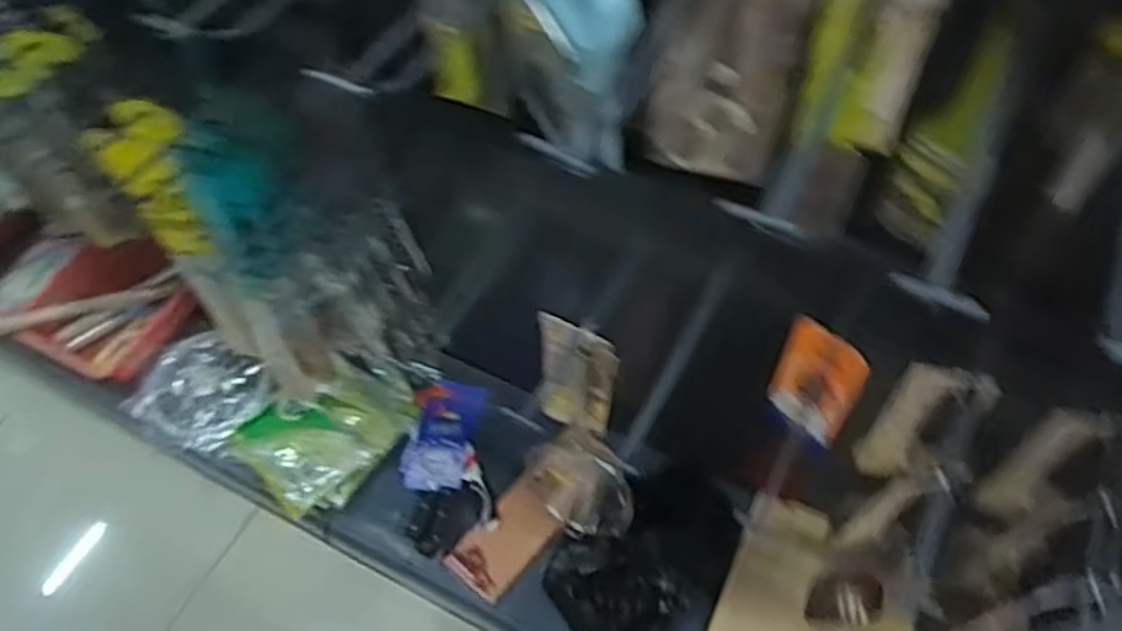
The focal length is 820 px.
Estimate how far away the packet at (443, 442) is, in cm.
147.6
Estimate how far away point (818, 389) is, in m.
0.82
